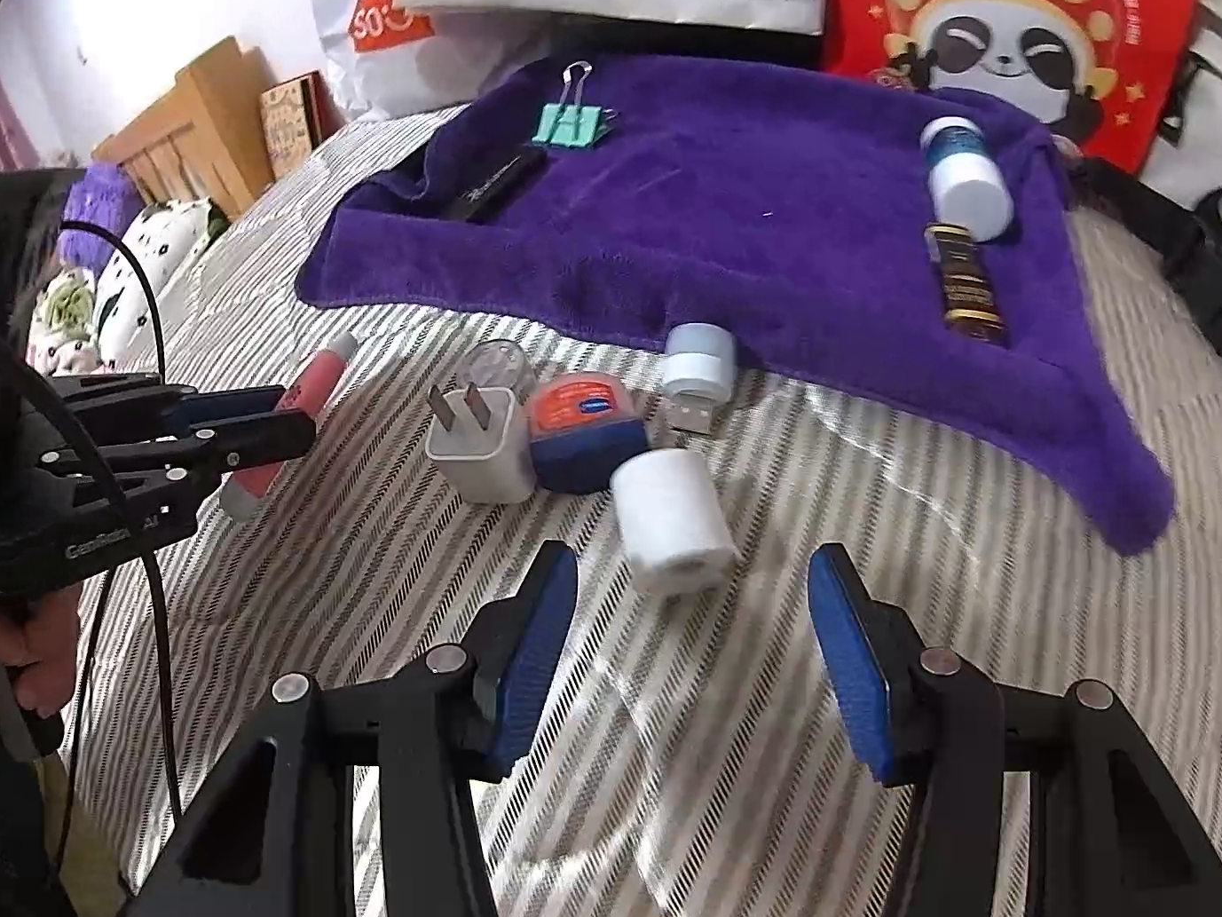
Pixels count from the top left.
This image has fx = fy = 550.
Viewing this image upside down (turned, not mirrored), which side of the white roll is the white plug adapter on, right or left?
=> Right.
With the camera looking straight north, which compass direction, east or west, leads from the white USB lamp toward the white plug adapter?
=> West.
